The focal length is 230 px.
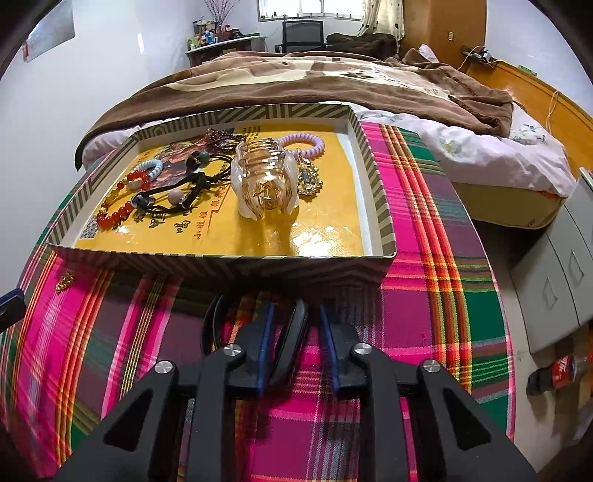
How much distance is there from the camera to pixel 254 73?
0.70m

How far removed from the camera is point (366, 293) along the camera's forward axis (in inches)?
5.25

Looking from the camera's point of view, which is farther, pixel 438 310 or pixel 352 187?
pixel 352 187

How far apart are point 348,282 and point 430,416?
8.9 cm

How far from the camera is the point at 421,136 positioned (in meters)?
0.40

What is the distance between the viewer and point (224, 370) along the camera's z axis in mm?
67

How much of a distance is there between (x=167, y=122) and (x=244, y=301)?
29.8cm

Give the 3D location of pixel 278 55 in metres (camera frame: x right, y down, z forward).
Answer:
(-0.117, -1.442, 1.246)

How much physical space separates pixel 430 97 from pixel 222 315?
3.051 feet

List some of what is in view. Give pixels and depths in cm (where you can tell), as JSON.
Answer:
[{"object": "striped cardboard tray", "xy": [222, 264], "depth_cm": 11.8}, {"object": "small gold chain", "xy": [65, 280]}, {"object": "purple coil tie", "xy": [304, 144]}, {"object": "cola bottle", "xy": [556, 375]}, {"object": "black band", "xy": [293, 336]}, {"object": "red bead bracelet", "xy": [115, 218]}]

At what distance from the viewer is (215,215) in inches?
6.88

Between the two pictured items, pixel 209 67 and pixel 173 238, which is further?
pixel 209 67

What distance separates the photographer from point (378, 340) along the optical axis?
0.12m

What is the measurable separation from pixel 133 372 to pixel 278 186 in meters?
0.15

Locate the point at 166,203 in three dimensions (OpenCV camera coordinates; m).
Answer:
(-0.121, -0.043, 0.188)

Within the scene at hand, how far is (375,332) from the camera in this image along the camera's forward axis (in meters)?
0.12

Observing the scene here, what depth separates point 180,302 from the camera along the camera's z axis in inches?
5.32
